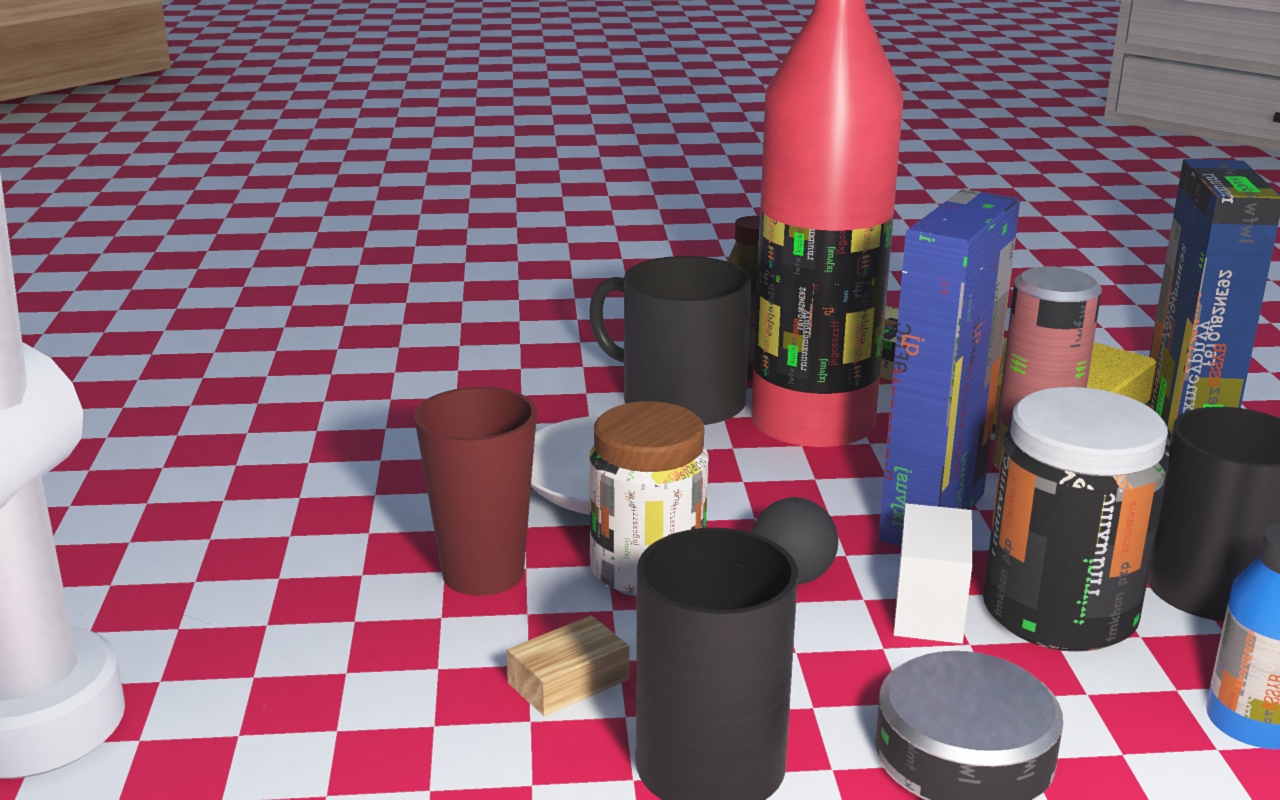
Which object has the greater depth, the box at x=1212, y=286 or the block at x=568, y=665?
The box
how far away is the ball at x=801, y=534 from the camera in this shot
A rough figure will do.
~81 cm
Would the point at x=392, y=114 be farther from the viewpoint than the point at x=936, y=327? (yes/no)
Yes
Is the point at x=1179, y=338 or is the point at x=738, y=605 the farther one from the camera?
The point at x=1179, y=338
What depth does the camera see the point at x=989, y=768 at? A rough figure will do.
~65 cm
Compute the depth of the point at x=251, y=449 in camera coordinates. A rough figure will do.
~98 cm
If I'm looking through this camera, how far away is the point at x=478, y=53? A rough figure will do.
~210 cm
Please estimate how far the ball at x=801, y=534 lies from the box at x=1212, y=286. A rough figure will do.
~35 cm
